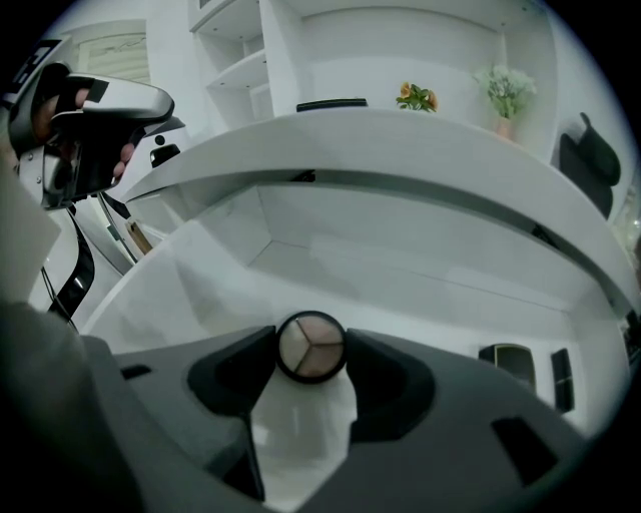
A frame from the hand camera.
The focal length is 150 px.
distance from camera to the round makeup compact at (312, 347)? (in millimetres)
Approximately 94 mm.
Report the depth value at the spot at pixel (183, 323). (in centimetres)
Roughly 10.8 cm from the viewpoint.
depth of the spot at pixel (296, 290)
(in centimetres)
Depth: 14.8 cm.
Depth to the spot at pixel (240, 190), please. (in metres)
Close to 0.146 m.
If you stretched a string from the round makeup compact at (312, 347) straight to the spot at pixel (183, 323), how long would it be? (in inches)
That's roughly 4.7 in.
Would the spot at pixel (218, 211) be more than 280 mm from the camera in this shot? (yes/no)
No.
